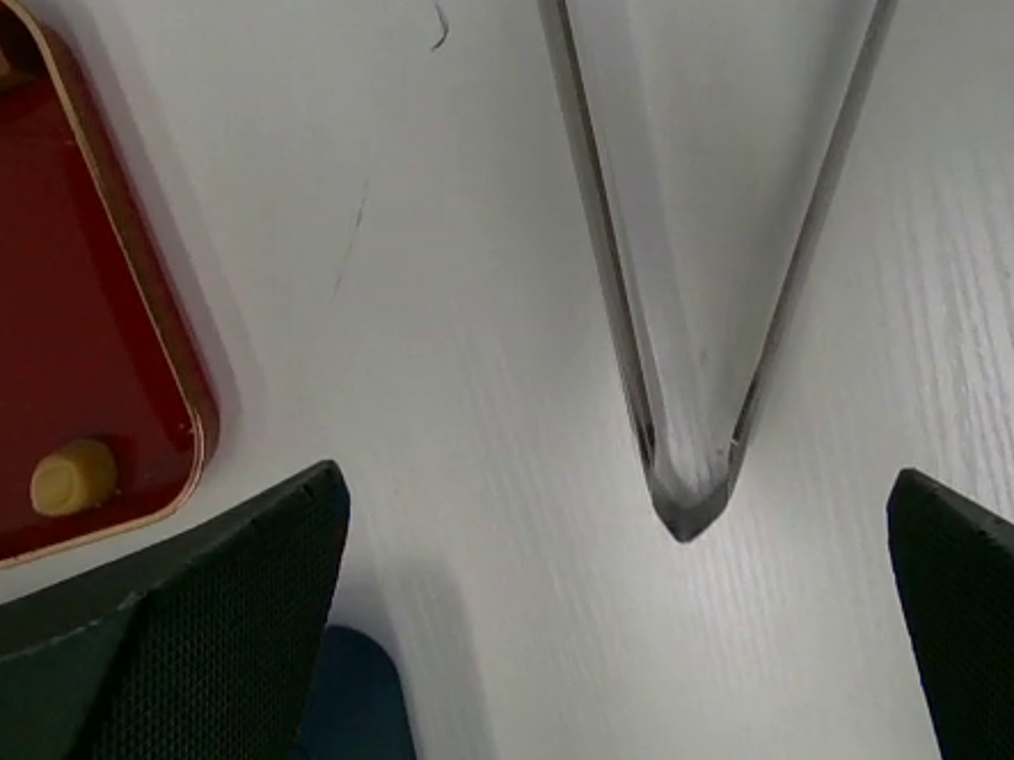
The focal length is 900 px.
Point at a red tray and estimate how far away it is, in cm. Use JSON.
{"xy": [60, 321], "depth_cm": 28.6}
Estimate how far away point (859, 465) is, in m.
0.258
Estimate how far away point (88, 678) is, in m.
0.077
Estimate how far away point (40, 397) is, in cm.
29.2
